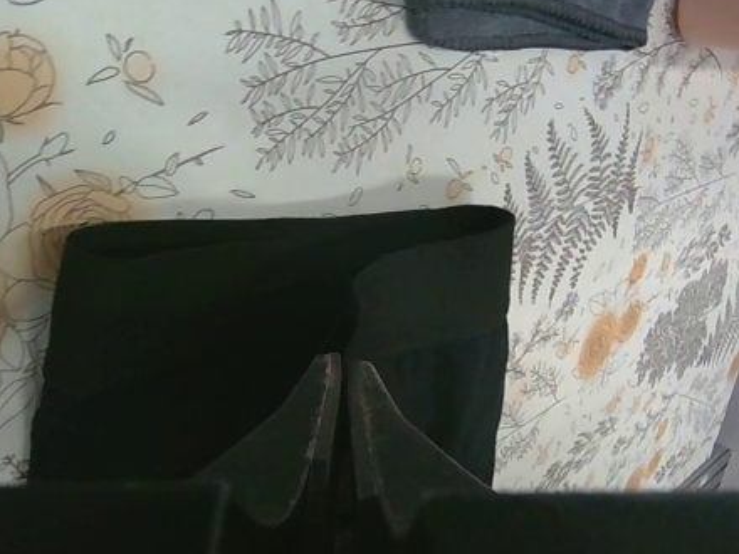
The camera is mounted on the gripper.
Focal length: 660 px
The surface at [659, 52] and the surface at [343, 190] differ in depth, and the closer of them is the surface at [343, 190].
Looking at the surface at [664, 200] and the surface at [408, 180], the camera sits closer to the surface at [408, 180].
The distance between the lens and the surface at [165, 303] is 7.0 in.
